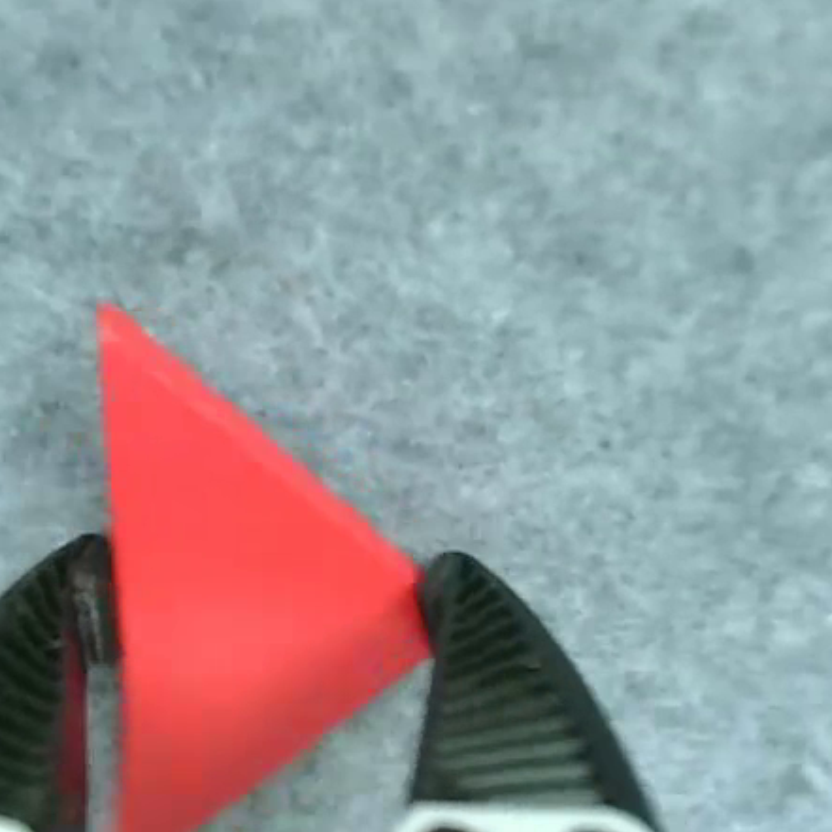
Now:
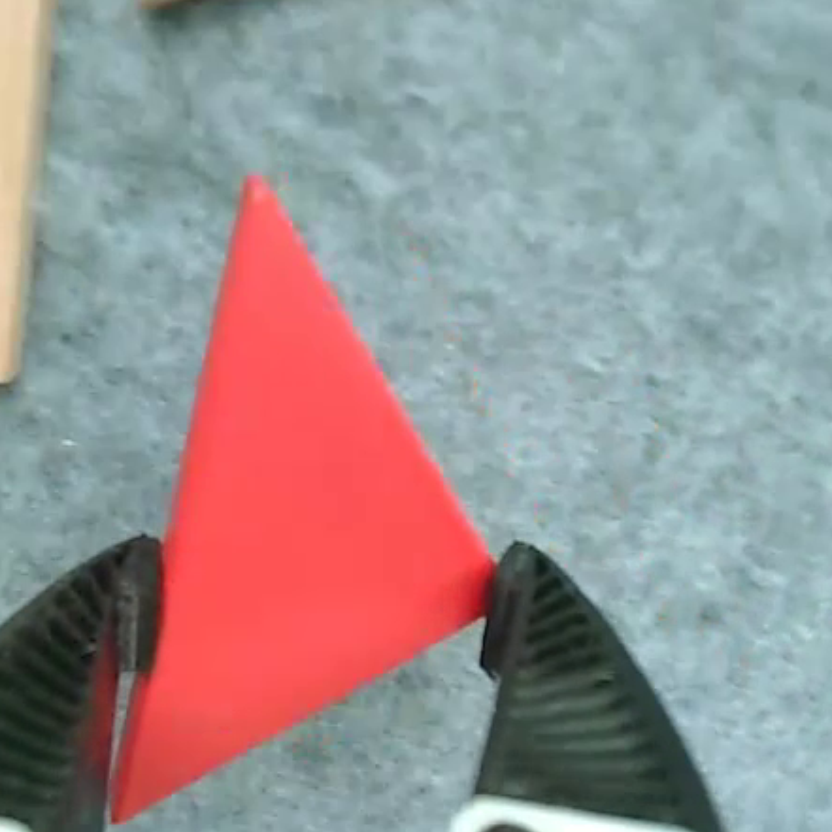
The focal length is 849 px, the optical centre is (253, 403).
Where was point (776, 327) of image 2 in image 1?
[21, 207]
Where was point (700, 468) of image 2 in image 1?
out of view
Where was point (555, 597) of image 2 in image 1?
on the gripper
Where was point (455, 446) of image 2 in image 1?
out of view
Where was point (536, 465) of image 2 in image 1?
out of view
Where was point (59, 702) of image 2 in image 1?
on the gripper
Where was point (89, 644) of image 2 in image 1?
on the gripper
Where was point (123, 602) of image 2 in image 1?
on the gripper
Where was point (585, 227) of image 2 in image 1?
out of view
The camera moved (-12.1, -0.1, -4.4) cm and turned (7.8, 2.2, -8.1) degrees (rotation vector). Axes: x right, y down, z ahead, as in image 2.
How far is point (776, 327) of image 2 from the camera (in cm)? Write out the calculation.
Match in image 1: (21, 207)
Lens distortion: small
Corrected for the turn = (21, 207) rotated by (-7.8, -2.2, 8.1) degrees = (13, 292)
Disparity in x = 13 - 776 = -763 px
Pixels from centre = 13 - 253 = -240 px
Depth = (focal length * move right - pixels from centre * move ahead) / disparity = (849 * (-12.1) - (-240) * (-4.4)) / (-763) = (-10272.9 - 1056) / (-763) = -11328.9 / (-763) = 14.8 cm
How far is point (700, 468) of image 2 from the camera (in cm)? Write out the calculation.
Match in image 1: out of view, so can't triangulate
Estimated depth ~ 15.6 cm
